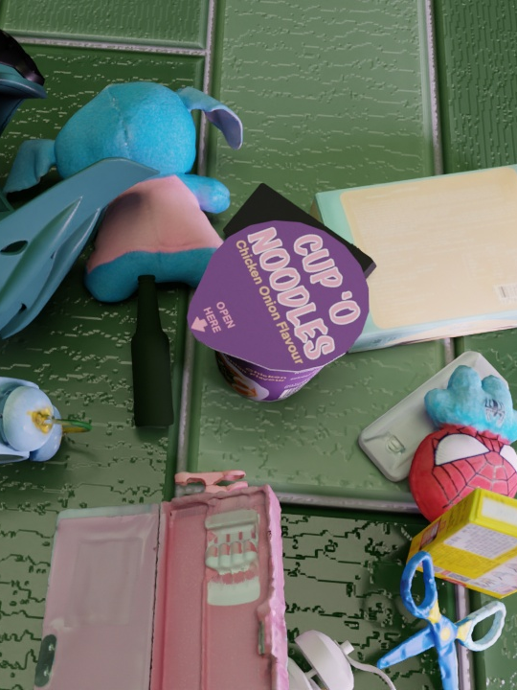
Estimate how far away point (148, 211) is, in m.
0.716
